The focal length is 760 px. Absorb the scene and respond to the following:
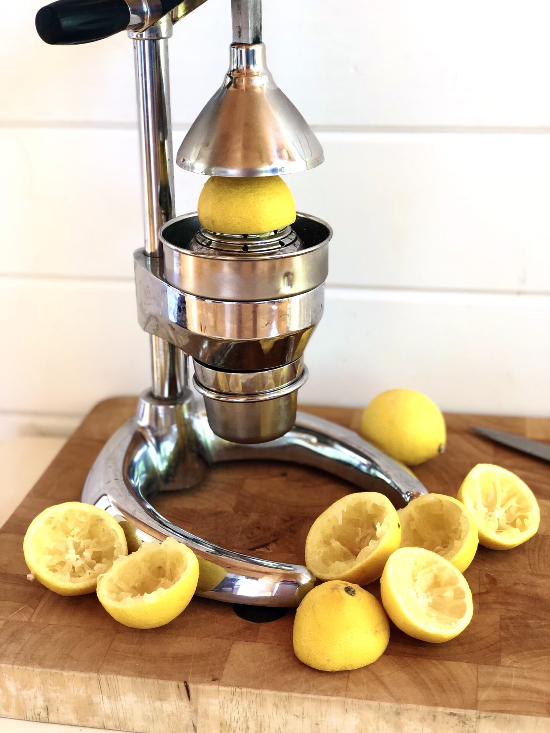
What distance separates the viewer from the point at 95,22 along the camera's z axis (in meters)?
0.53

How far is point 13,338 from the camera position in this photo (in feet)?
3.18

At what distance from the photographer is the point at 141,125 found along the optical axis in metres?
0.67

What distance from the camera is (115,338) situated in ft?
3.14

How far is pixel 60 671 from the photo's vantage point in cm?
57

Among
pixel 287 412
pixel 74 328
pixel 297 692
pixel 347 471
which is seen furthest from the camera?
pixel 74 328

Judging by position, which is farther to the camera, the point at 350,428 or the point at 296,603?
the point at 350,428

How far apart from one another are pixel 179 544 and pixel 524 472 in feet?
1.30

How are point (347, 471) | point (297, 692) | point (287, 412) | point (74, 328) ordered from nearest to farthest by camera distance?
point (297, 692) < point (287, 412) < point (347, 471) < point (74, 328)

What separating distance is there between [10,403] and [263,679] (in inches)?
23.6

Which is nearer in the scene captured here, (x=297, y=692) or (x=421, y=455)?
(x=297, y=692)

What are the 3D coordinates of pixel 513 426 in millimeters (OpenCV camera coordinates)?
(286, 72, 908)

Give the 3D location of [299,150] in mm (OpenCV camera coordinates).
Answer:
(18, -159, 558)

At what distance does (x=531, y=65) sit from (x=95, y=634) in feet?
2.25

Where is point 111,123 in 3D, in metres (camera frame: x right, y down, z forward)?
(-0.18, -0.27, 0.84)

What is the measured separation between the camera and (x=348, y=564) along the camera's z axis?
0.63 m

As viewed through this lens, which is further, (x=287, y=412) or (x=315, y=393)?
(x=315, y=393)

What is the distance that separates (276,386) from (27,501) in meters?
0.31

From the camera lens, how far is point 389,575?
580 mm

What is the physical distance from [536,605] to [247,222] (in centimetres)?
40

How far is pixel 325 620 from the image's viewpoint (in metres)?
0.56

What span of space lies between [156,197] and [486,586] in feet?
1.49

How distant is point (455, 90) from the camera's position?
793 millimetres
